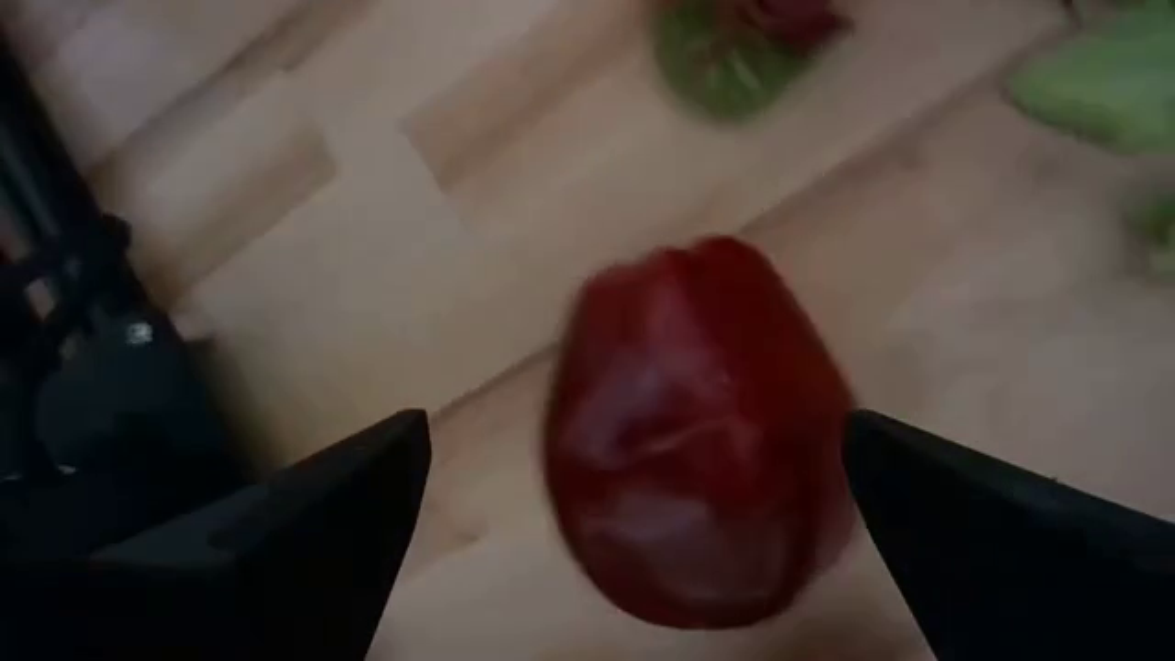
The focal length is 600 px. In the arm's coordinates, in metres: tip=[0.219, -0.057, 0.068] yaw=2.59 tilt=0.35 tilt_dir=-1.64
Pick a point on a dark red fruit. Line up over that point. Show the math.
Dark red fruit: pixel (698, 441)
Where the gripper would land: (650, 432)
Gap right in the picture ≈ 0.010 m
Gap up in the picture ≈ -0.001 m
Picture right, in the arm's axes = (cos(yaw), sin(yaw)) = (cos(2.59), sin(2.59)) = (-0.852, 0.524)
Picture up, in the arm's axes = (-sin(yaw), cos(yaw)) = (-0.524, -0.852)
Move = gap right * picture right + gap up * picture up = 0.010 * (-0.852, 0.524) + (-0.001) * (-0.524, -0.852) = (-0.008, 0.006) m
Target = tip + move = (0.219, -0.057) + (-0.008, 0.006) = (0.211, -0.051) m
Distance to move = sqrt((-0.008)^2 + 0.006^2) = 0.010 m
Lined up to begin with (within 0.02 m)? 0.010 < 0.02, so yes
